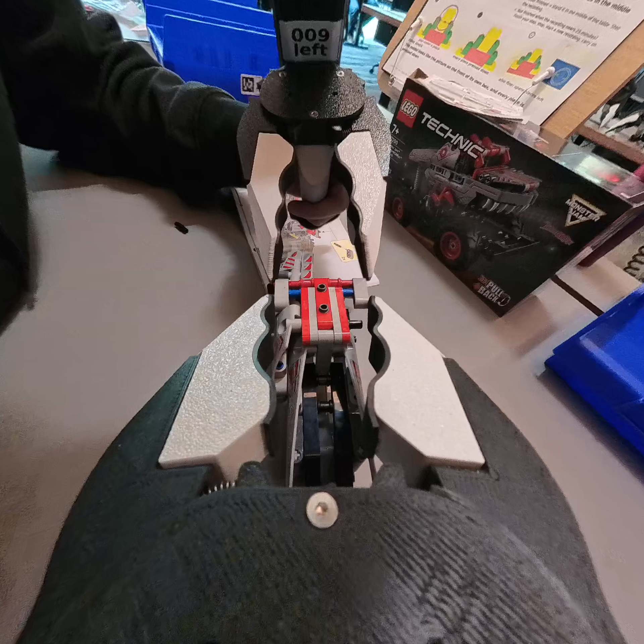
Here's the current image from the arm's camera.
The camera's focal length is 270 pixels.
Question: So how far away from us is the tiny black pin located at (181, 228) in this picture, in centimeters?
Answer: About 29.0 centimeters from the camera.

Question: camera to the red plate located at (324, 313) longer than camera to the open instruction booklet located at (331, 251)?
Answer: no

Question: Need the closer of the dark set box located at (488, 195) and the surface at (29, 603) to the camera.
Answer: The surface at (29, 603), I think.

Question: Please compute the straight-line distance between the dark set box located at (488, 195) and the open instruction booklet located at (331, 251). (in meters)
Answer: Just about 0.173 meters.

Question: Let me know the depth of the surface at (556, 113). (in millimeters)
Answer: That's 319 millimeters.

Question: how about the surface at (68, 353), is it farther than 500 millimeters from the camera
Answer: no

